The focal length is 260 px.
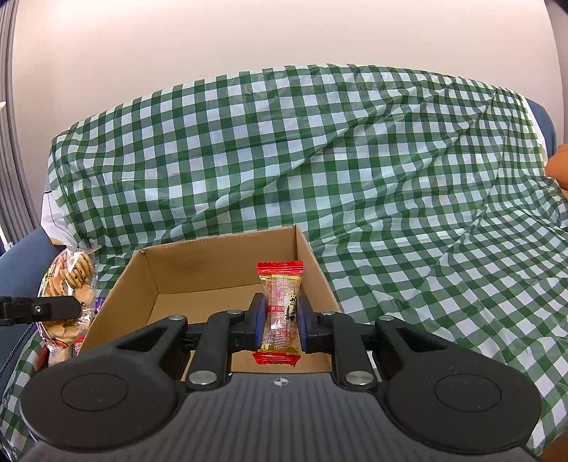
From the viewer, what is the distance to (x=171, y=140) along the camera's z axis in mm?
604

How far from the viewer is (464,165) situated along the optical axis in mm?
638

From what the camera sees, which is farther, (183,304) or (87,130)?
(87,130)

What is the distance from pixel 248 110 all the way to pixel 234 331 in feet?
2.024

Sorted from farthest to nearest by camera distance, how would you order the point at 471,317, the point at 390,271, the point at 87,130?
the point at 87,130, the point at 390,271, the point at 471,317

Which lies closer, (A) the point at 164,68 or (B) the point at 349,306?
(B) the point at 349,306

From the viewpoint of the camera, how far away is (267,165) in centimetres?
61.9

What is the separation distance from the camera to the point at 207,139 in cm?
60.8

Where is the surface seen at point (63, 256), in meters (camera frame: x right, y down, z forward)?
(-0.191, 0.016, 0.176)

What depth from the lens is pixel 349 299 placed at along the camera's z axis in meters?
0.439

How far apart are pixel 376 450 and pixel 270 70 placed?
0.737 m

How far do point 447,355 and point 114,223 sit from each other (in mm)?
747

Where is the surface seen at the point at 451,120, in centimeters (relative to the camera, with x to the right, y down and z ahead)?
(51.3, -35.2, 62.2)

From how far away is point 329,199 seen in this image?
64.4 cm

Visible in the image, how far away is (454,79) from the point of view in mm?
619

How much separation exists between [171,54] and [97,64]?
292 mm

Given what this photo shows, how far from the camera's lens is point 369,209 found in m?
0.631
